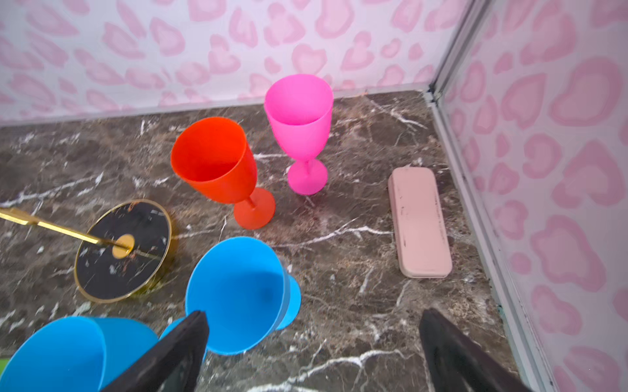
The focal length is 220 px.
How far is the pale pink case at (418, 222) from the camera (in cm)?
32.0
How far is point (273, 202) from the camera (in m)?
0.392
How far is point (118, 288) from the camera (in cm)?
33.1
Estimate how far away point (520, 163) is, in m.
0.344
